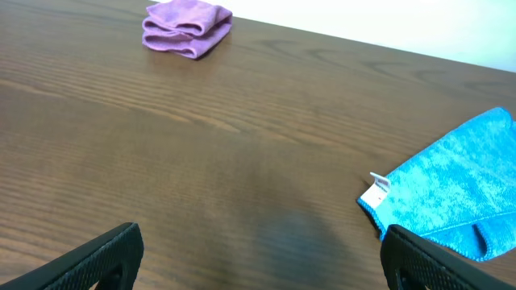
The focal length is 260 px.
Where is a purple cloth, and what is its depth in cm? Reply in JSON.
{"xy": [187, 24], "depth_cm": 40.3}
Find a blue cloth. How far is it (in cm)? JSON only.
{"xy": [450, 200], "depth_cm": 28.9}
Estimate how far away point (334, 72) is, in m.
0.456
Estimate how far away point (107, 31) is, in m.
0.443
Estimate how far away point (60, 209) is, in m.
0.226
